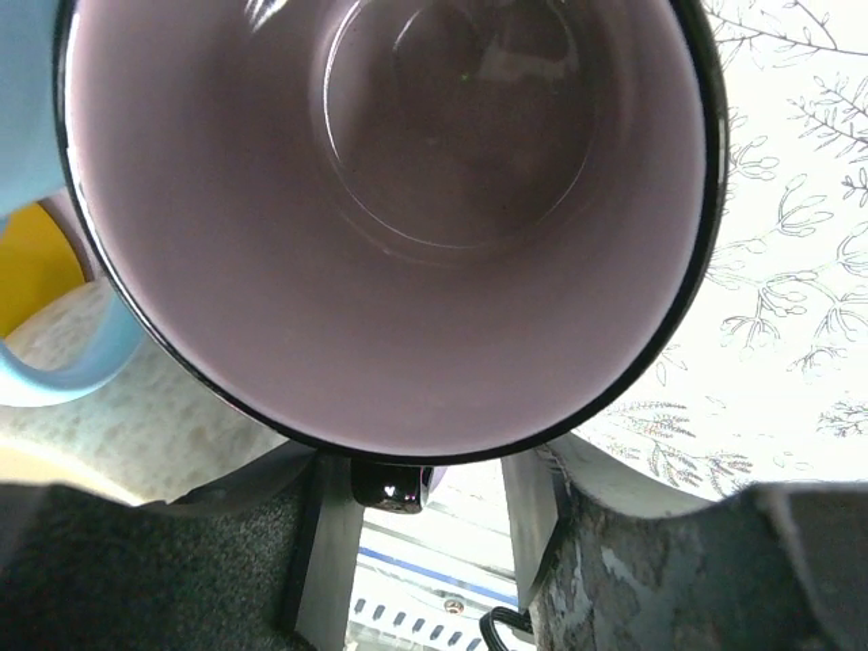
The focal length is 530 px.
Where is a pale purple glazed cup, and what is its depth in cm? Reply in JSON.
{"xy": [448, 209], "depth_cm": 13.8}
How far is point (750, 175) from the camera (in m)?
0.14
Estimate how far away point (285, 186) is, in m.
0.11
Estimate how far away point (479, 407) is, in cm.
8.5
